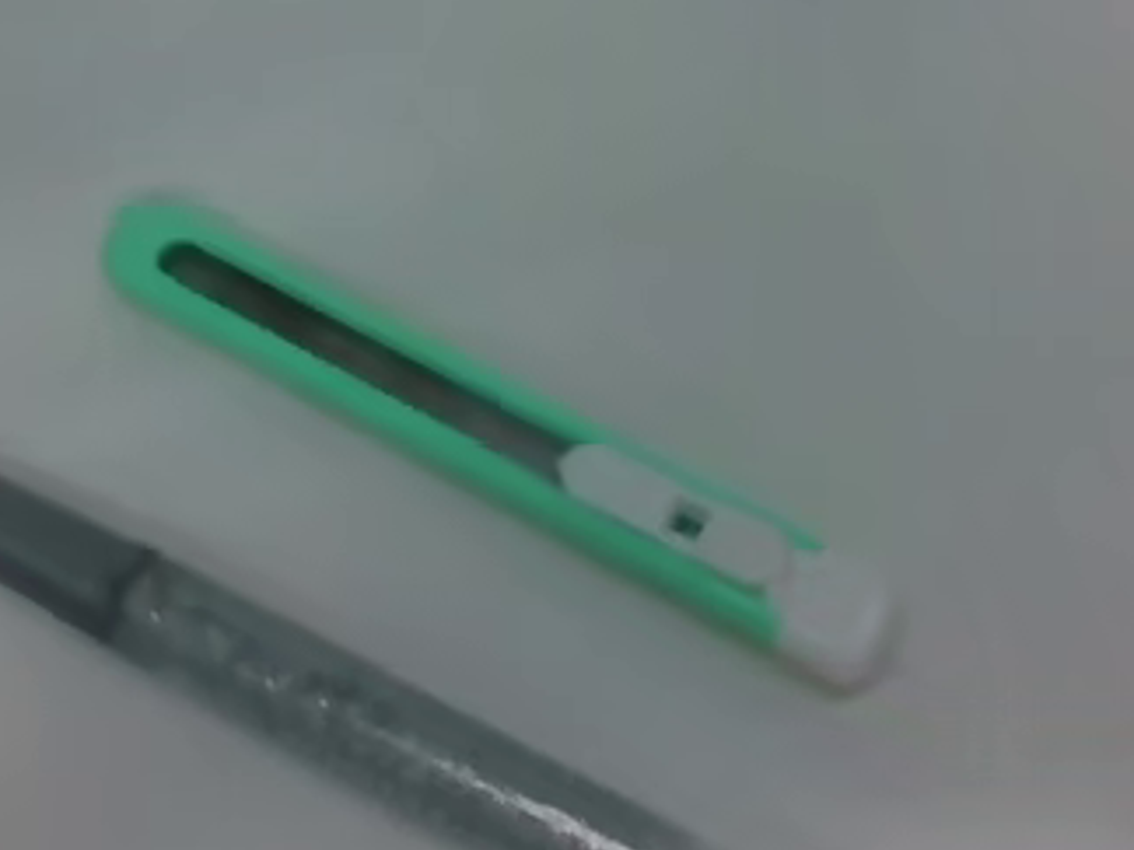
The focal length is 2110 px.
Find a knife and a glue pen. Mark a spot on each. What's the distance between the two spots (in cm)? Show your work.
Knife: at (481, 435), depth ~ 29.6 cm
Glue pen: at (358, 725), depth ~ 27.4 cm
Difference in the image plane ~ 3.8 cm
Depth difference = 29.6 - 27.4 = 2.2 cm
Total distance = sqrt(difference in the image plane**2 + depth difference**2) = sqrt(3.8**2 + 2.2**2) = 4.4 cm
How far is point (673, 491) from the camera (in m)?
0.286
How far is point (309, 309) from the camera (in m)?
0.311
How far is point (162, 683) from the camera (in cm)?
28.9
